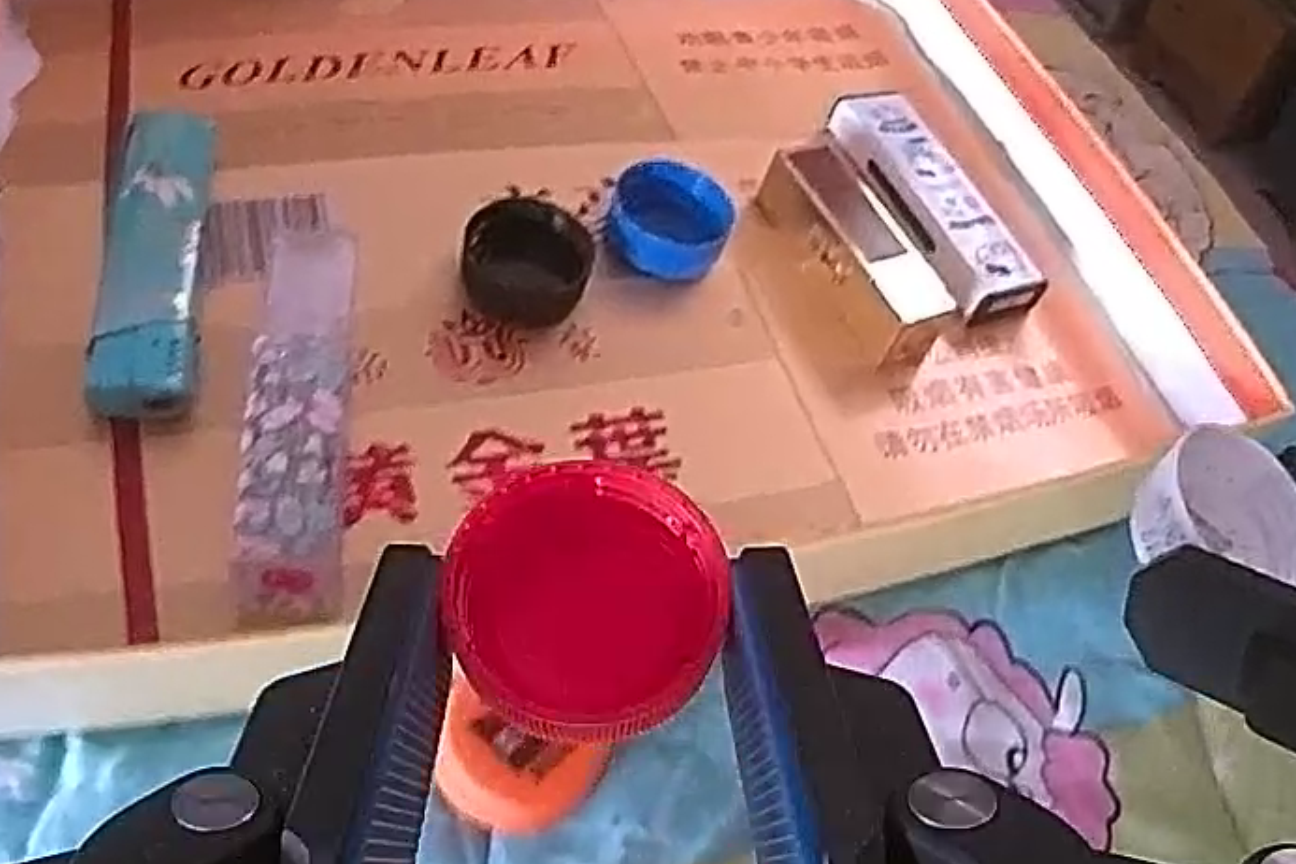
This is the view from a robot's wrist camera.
Q1. Which vertical edge of the picture, left or right, is furthest from the teal bar?
A1. right

Q2. Spin the picture half a turn in its own plane. Which side of the blue cap @ (x=668, y=221) is the teal bar on then, right or left?
A2. right

Q3. If the teal bar were perfectly sharp in this shot, would any blur on the red cap @ (x=584, y=601) come from it being in front of the focus or behind the focus?
A3. in front of the focus

Q4. Would it be correct to say the red cap @ (x=584, y=601) sits farther from the lens than the black cap @ (x=528, y=255)?
A4. no

